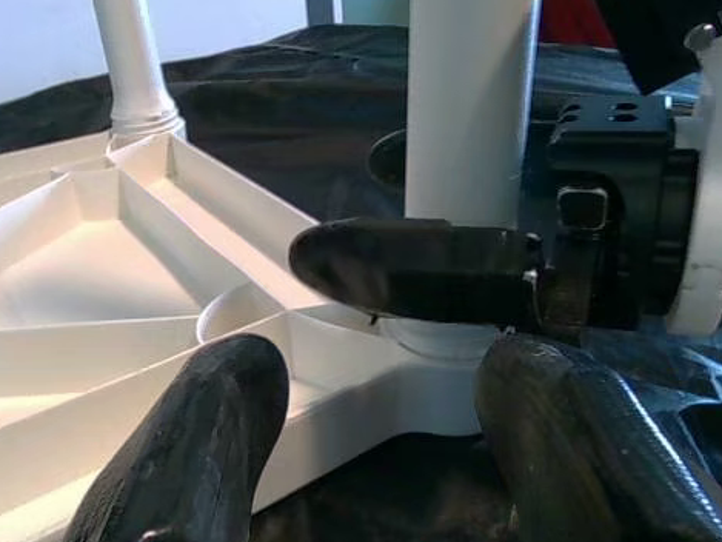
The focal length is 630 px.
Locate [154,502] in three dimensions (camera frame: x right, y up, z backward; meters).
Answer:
(-0.020, -0.022, -0.059)

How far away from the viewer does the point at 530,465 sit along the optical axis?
8.0cm

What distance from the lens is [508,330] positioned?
0.572 feet

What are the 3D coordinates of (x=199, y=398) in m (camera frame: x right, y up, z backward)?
(-0.019, -0.015, -0.075)

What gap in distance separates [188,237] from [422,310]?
0.147m

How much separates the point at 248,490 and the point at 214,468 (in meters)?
0.017

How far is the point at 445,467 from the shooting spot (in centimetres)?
19.2

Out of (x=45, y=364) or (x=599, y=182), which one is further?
(x=45, y=364)

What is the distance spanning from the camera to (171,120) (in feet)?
1.388

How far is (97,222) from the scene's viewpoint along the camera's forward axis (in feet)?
1.133

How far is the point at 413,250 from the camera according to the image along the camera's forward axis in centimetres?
16.6

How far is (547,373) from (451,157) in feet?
0.324

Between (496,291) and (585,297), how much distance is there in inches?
0.85

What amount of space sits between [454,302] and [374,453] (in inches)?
2.42

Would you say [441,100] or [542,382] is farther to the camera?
[441,100]

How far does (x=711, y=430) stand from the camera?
205 mm

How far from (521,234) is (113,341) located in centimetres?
13.7

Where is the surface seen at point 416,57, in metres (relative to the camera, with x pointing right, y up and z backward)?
(0.014, 0.055, -0.167)

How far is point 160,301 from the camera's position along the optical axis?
0.268 m

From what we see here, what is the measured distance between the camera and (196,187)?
1.191 ft

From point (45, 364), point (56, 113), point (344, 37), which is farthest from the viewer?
point (344, 37)

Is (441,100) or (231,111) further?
(231,111)

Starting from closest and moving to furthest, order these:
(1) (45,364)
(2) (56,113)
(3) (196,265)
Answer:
(1) (45,364)
(3) (196,265)
(2) (56,113)
